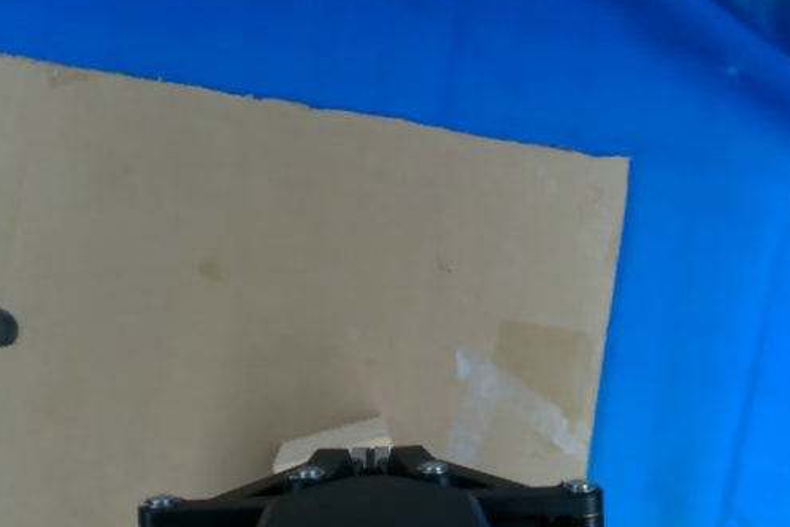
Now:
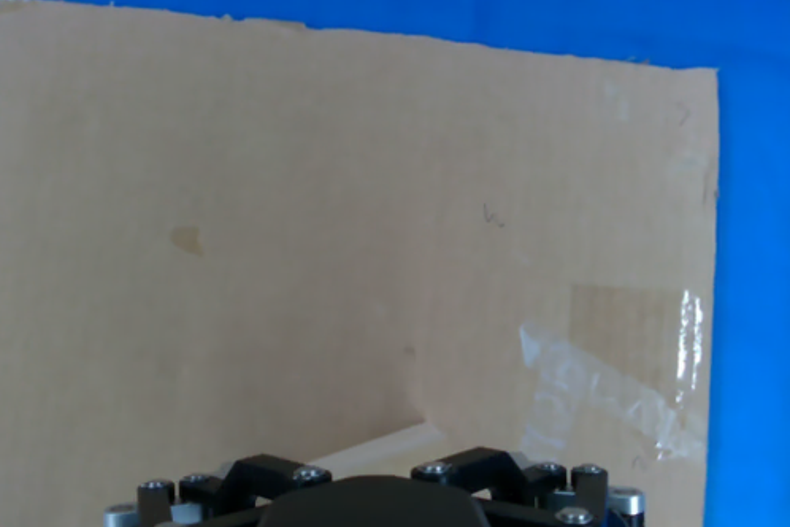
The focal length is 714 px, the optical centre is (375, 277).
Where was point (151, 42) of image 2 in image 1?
[188, 112]
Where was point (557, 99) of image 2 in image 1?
[500, 175]
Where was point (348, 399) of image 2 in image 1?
[323, 396]
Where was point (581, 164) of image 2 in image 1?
[514, 228]
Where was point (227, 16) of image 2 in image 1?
[250, 95]
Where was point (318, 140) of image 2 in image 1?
[313, 197]
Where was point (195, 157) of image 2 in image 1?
[218, 206]
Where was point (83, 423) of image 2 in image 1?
[126, 401]
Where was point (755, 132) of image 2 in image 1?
[654, 210]
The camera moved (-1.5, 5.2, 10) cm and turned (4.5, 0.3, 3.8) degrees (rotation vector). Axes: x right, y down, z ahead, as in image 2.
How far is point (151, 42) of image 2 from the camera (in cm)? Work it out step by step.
Same point in image 1: (188, 112)
Lens distortion: small
With the camera's turn undone = (188, 112) rotated by (-4.5, -0.3, -3.8) degrees = (178, 183)
Parallax in y = 183 - 42 = 141 px
Pixels from centre = 183 - 277 = -94 px
Depth = (focal length · move down - pixels from centre · move ahead) / parallax = (714 · 5.2 - (-94) · 10) / 141 = (3712.8 - (-940)) / 141 = 4652.8 / 141 = 33.0 cm
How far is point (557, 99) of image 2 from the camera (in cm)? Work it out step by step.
Same point in image 1: (500, 175)
Lens distortion: small
With the camera's turn undone = (500, 175) rotated by (-4.5, -0.3, -3.8) degrees = (490, 224)
Parallax in y = 224 - 99 = 125 px
Pixels from centre = 224 - 277 = -53 px
Depth = (focal length · move down - pixels from centre · move ahead) / parallax = (714 · 5.2 - (-53) · 10) / 125 = (3712.8 - (-530)) / 125 = 4242.8 / 125 = 33.9 cm
